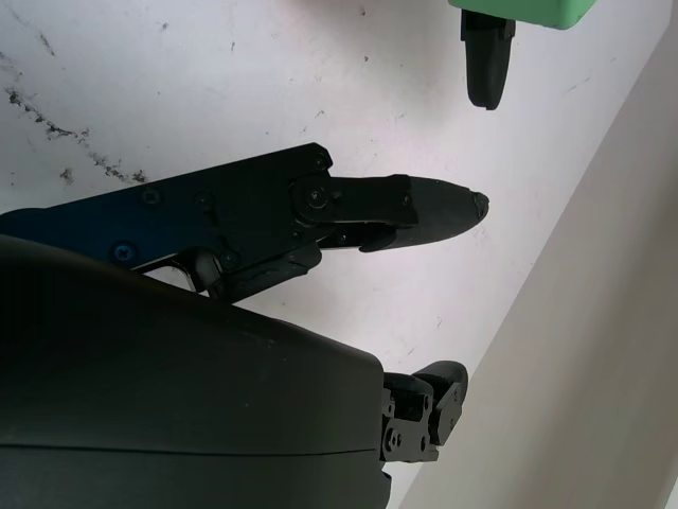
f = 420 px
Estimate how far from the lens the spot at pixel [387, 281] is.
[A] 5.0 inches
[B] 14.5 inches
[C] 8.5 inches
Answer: [B]
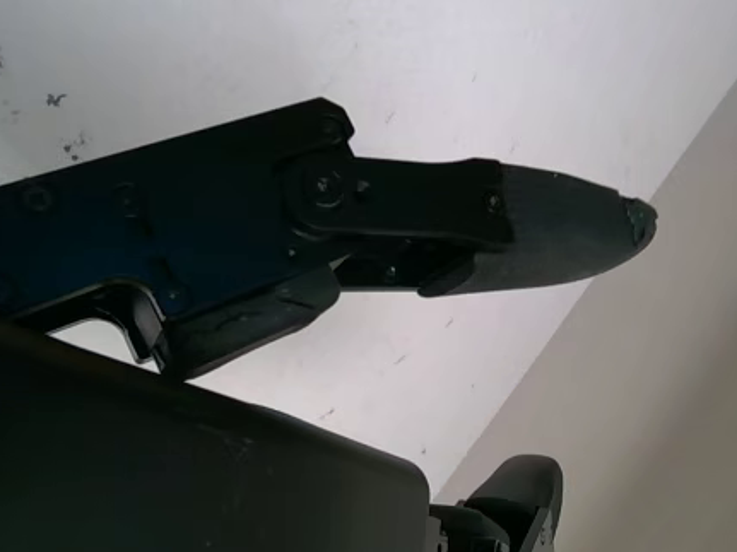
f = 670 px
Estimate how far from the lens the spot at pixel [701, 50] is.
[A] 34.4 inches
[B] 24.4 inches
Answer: [B]
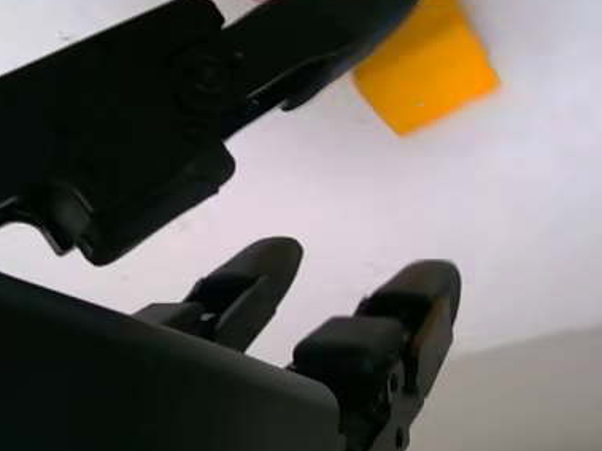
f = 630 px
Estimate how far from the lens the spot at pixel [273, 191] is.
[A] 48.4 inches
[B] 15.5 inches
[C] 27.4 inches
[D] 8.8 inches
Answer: [B]
